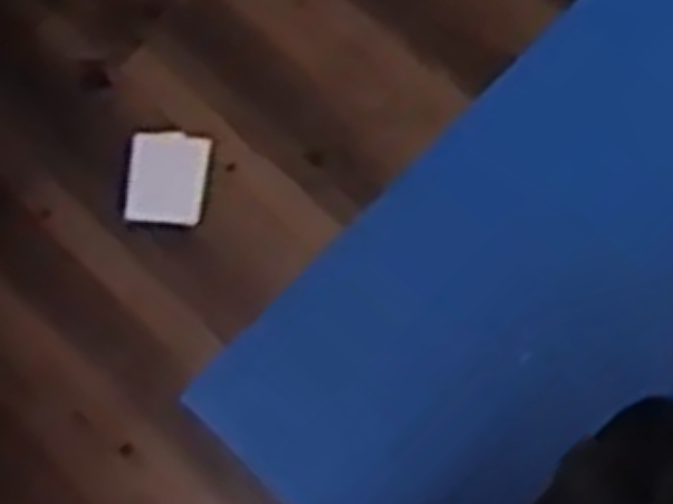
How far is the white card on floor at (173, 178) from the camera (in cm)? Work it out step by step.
Edge pixels: (170, 130), (170, 225)
Real size ≈ 11.2 cm
Apparent size = 225 - 130 = 95 px
Focal length ≈ 1450 px
Distance = focal length × real size / apparent size = 1450 × 11.2 / 95 = 170.9 cm
